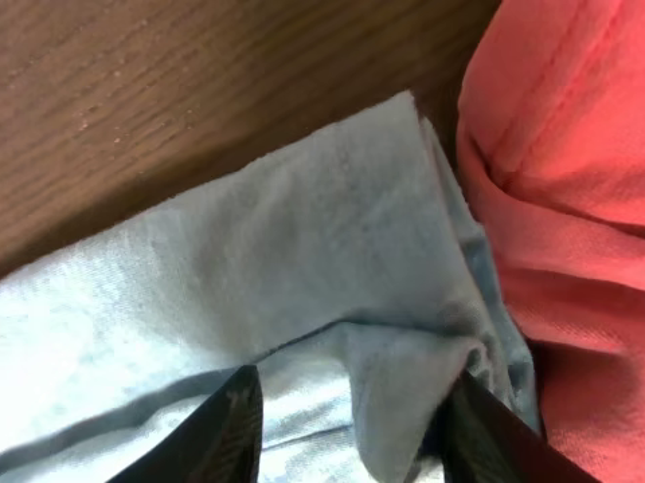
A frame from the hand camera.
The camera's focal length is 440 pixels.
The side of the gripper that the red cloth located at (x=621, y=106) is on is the right.
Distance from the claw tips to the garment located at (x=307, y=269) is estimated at 3.0 centimeters.
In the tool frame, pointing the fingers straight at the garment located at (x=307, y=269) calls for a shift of 0.8 centimeters left and 2.9 centimeters up.
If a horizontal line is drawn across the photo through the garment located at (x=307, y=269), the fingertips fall below it.
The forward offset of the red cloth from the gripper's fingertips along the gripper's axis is 1.1 centimeters.
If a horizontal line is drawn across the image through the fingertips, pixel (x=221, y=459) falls below it.
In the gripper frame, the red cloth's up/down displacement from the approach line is 6.0 centimeters up.
